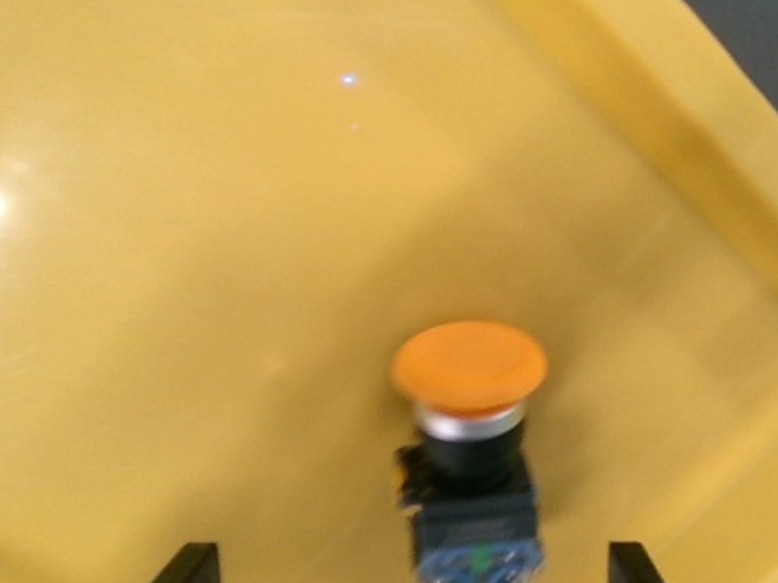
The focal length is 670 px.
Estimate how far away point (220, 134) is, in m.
0.17
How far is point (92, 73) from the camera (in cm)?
15.7
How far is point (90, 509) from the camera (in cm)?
20.1
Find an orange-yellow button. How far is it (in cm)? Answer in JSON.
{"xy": [468, 370], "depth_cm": 16.7}
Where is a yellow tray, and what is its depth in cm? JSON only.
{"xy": [272, 144], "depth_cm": 16.7}
